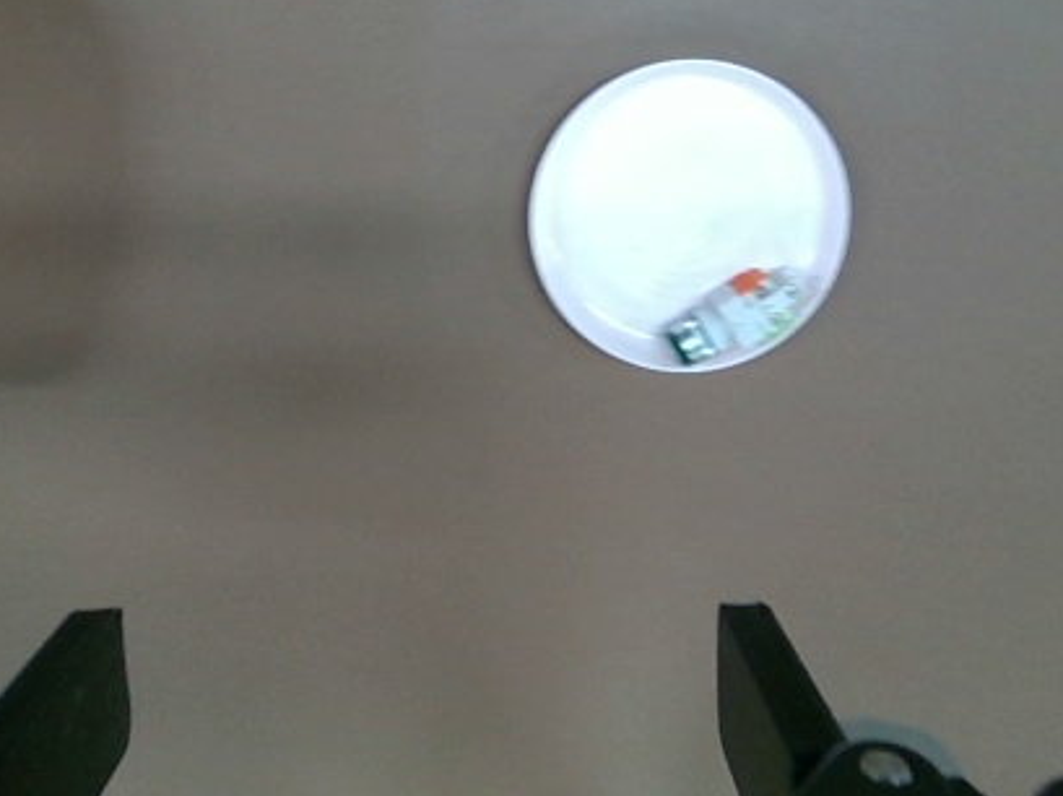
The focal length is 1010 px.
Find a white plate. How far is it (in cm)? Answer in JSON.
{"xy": [687, 175], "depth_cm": 59.8}
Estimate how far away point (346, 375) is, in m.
0.630
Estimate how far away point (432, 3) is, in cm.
59.0
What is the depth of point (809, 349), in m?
0.618
